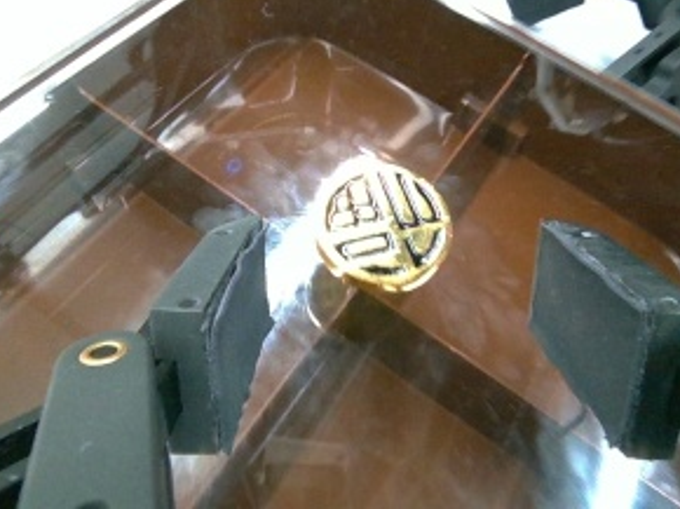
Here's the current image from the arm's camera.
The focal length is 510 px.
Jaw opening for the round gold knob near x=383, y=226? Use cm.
about 3.3 cm

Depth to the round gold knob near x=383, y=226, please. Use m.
about 0.123 m

